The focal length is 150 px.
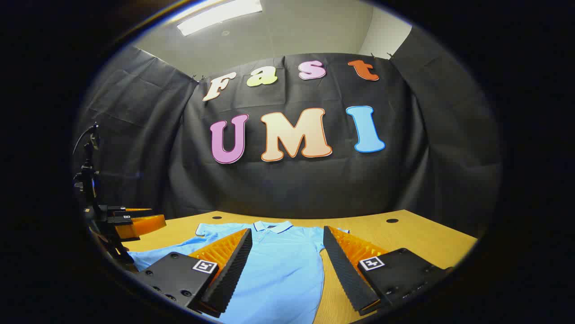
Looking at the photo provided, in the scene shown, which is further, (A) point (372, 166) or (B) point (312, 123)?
(B) point (312, 123)

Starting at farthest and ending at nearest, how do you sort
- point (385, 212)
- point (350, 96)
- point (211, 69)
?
point (211, 69)
point (350, 96)
point (385, 212)

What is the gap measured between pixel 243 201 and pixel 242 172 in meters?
0.186

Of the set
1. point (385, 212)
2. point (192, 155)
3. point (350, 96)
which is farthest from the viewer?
point (192, 155)

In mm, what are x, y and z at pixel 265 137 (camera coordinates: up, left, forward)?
(175, 116, 748)

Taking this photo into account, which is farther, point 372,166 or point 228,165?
point 228,165

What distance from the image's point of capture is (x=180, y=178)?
809mm

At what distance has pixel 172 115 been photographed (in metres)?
0.795

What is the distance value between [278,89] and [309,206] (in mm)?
818

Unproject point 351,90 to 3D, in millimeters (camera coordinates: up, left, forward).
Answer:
(545, -404, 729)

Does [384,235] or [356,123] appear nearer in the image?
[384,235]

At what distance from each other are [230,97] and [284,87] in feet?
1.242

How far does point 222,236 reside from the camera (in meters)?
0.411

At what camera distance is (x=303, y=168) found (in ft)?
2.273

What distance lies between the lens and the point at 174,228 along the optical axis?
386 millimetres

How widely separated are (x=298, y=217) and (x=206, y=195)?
0.587 meters

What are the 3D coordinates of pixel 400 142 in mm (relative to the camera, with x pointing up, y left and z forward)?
(144, -623, 597)

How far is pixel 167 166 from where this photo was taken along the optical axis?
80.2cm

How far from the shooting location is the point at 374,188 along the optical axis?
61.4 centimetres

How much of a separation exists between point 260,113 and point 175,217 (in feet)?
3.507

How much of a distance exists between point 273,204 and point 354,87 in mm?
945

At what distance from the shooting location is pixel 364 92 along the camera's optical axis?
70.2 centimetres

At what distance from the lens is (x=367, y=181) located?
0.624 m
